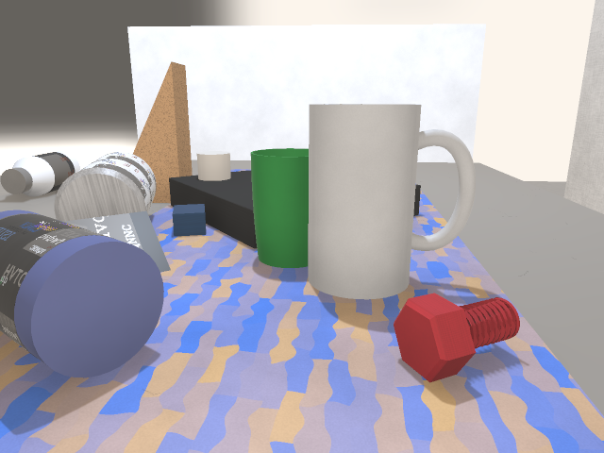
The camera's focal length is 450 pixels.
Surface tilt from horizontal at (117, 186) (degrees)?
90 deg

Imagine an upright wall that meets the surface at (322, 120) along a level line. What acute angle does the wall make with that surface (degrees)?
0 deg

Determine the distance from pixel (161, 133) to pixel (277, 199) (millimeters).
258 mm

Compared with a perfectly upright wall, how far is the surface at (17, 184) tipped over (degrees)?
0 deg

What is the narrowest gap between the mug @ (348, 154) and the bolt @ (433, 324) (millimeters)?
55 mm

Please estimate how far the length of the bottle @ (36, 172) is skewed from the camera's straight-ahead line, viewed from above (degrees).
2 deg

